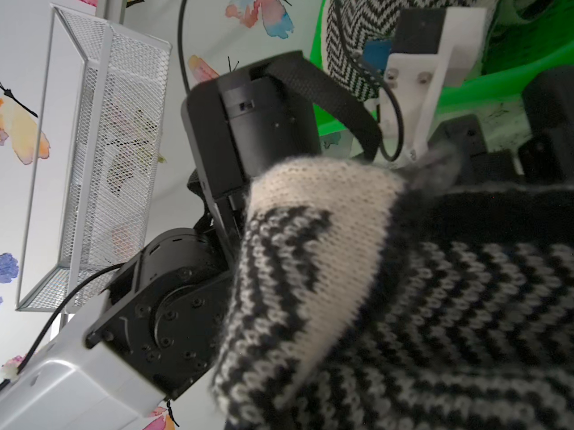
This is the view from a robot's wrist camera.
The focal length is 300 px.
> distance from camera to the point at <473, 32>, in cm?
17.6
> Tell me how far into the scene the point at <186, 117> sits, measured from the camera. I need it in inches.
5.2
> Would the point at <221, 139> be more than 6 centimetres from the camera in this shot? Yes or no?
Yes.
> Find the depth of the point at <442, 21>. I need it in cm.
18.1
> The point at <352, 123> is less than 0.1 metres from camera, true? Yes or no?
No.
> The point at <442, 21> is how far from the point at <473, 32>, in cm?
1.7
